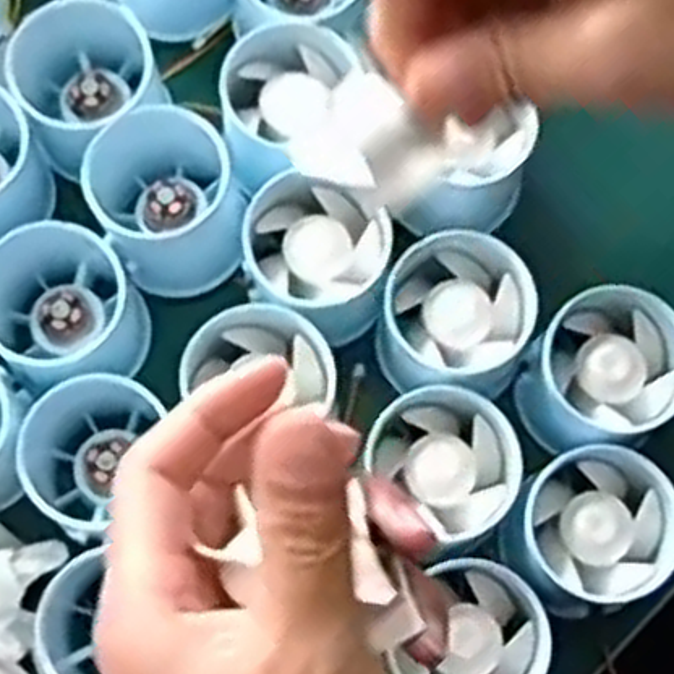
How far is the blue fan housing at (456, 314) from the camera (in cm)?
41.9
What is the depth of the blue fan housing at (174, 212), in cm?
42.6
